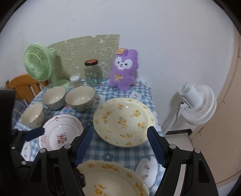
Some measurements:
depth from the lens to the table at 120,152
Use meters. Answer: About 0.240 meters from the camera.
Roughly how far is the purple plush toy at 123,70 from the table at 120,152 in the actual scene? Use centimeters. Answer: The distance is about 34.8 centimeters.
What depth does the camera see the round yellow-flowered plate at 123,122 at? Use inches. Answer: Around 12.7 inches.
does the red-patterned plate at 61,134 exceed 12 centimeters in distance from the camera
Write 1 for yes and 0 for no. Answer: 1
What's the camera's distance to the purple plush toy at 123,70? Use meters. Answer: Depth: 0.422 meters.
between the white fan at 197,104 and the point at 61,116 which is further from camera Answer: That would be the white fan at 197,104.
